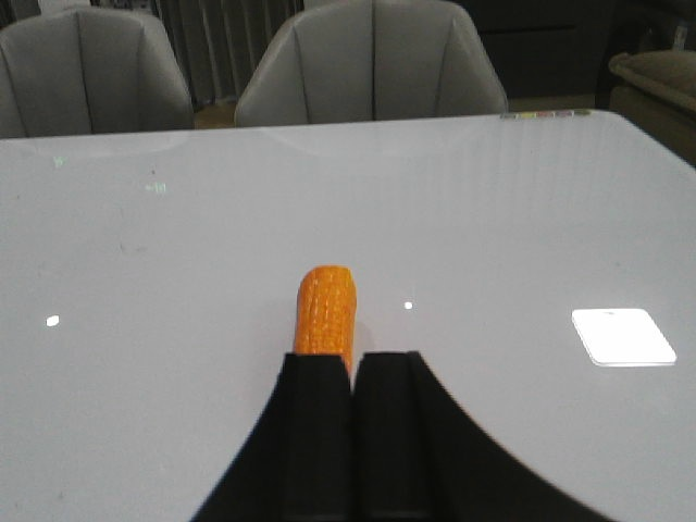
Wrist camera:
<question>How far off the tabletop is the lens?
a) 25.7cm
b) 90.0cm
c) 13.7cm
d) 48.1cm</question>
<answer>a) 25.7cm</answer>
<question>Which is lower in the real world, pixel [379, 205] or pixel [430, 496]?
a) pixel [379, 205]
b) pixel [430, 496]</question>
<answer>a) pixel [379, 205]</answer>
